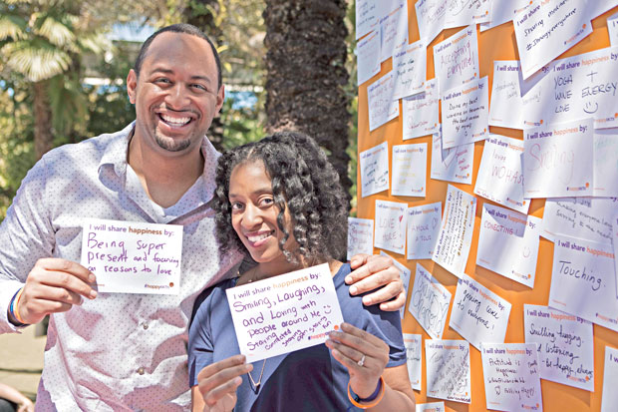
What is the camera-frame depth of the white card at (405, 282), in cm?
250.2
